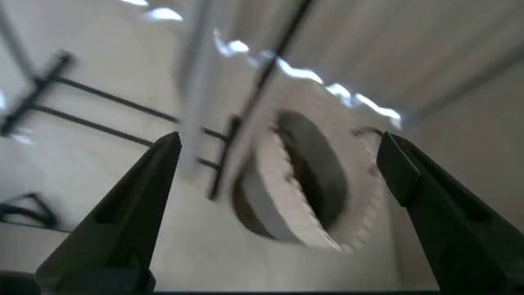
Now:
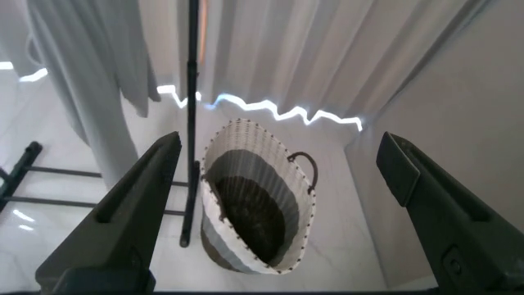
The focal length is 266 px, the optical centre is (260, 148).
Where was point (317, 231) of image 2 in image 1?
hidden
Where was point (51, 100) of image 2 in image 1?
[87, 11]
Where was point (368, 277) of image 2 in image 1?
[383, 269]
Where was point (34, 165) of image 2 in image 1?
[63, 77]
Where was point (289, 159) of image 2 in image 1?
[354, 133]
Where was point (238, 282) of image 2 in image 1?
[260, 247]
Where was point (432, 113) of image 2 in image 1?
[495, 122]
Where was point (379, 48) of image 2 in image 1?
[451, 43]
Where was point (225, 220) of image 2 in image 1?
[293, 180]
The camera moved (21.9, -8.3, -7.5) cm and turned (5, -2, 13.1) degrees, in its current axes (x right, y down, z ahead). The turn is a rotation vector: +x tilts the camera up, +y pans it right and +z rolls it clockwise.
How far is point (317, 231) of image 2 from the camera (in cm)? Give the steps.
Match in image 1: hidden, so can't triangulate
Estimated depth ~ 124.5 cm
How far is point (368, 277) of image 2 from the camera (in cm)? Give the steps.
Match in image 1: (383, 269)
Lens distortion: small
Without the rotation = (383, 269) rotated by (-5, 2, -13.1) degrees = (428, 266)
Disparity in x = 428 - 368 = 60 px
Pixels from centre = 428 - 260 = 168 px
Depth = (focal length * move right - pixels from centre * move ahead) / disparity = (266 * 21.9 - 168 * (-7.5)) / 60 = (5825.4 - (-1260)) / 60 = 7085.4 / 60 = 118.1 cm
